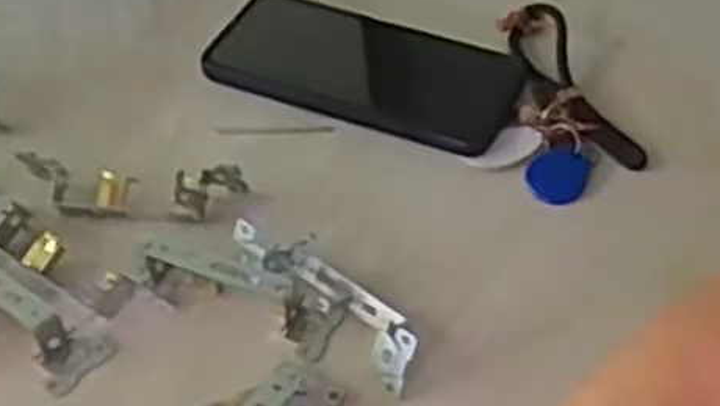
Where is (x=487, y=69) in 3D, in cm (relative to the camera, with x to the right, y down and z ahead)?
(7.3, -7.6, 62.9)

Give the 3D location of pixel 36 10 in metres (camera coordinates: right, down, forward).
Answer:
(-0.162, -0.097, 0.589)

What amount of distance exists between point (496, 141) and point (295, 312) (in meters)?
0.15

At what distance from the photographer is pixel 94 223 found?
549 millimetres

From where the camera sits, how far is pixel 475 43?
2.076 feet

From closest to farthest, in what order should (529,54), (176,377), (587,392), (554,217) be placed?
(587,392) → (176,377) → (554,217) → (529,54)

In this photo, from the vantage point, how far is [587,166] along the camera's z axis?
571mm

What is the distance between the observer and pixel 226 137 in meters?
0.60

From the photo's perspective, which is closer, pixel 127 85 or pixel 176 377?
pixel 176 377

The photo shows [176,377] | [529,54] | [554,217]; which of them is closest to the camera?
[176,377]

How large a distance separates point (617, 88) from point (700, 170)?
8.0 centimetres

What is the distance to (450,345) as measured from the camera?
497 mm

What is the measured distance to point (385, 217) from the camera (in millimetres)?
552

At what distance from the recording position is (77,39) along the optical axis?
0.60 metres

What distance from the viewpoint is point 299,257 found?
0.52 m

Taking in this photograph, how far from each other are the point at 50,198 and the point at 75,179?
1.7 cm

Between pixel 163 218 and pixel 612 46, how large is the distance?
292mm

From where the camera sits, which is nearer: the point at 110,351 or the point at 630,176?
the point at 110,351

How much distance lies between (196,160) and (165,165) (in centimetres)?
1.7

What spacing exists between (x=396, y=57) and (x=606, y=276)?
0.19 meters

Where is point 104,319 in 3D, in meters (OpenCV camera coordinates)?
(-0.114, 0.053, 0.507)

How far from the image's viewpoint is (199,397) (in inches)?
19.05

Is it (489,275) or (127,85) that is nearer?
(489,275)
